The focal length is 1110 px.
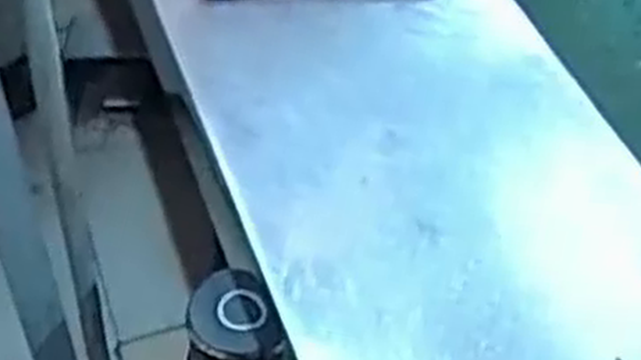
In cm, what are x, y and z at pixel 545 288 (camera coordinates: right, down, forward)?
(12.0, 5.8, 59.8)

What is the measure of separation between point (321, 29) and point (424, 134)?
0.123 meters

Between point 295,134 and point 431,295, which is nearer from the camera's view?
point 431,295

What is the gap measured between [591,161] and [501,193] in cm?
6.0

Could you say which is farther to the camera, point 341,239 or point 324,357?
point 341,239

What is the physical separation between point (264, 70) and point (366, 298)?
20.0cm

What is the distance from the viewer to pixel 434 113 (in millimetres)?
700

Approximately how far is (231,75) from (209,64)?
1.8cm

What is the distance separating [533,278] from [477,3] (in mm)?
236

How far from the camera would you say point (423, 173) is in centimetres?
66.0

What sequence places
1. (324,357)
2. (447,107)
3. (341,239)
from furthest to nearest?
(447,107) > (341,239) > (324,357)

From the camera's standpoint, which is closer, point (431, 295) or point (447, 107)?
point (431, 295)

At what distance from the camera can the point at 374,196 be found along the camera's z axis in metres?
0.644

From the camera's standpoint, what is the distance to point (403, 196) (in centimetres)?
64.7

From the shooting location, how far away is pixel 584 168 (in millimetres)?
662

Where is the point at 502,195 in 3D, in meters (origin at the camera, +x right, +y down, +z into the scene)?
(0.105, 0.009, 0.649)

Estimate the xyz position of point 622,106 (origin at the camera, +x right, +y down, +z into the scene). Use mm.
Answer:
(193, -47, 729)

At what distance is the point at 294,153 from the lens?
26.15 inches

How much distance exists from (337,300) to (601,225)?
0.159m

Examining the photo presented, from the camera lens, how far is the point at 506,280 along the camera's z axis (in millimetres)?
603

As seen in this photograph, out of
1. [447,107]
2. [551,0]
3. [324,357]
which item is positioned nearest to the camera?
[324,357]

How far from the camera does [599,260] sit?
0.612 metres

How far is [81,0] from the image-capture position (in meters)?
1.782
